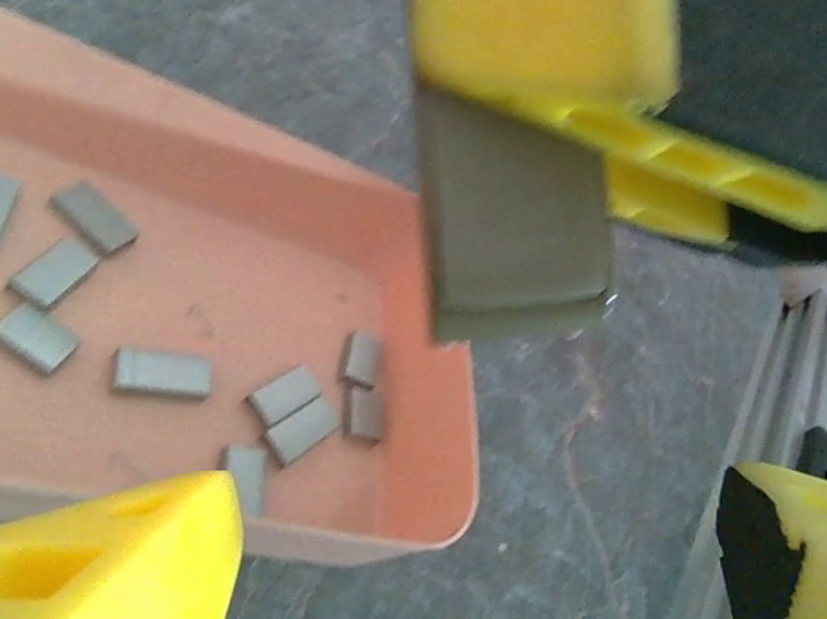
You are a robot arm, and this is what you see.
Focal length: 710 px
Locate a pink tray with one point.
(x=169, y=122)
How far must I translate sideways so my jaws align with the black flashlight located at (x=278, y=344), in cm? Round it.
no black flashlight in view
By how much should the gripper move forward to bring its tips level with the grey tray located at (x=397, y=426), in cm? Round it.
can't see any grey tray
